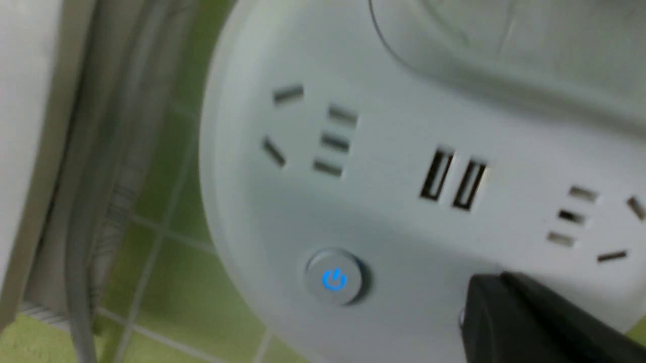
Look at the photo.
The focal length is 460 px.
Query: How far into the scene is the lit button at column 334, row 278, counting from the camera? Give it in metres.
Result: Around 0.117 m.
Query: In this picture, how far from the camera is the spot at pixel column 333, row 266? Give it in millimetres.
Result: Roughly 116 mm from the viewpoint.
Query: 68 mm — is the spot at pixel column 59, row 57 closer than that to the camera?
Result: No.
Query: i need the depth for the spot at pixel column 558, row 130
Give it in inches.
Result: Somewhere near 4.2 in.
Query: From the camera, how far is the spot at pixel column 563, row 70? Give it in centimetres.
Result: Somewhere near 10.8 cm.
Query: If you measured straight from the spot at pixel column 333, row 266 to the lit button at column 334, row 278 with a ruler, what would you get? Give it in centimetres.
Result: That's roughly 0.3 cm.
